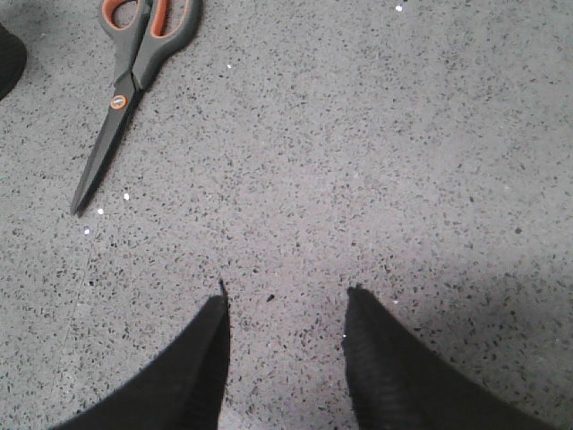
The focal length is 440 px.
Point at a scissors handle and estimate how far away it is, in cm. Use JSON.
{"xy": [158, 47], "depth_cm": 30.5}
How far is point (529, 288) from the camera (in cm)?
21.4
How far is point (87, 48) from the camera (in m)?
0.332
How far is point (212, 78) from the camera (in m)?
0.300
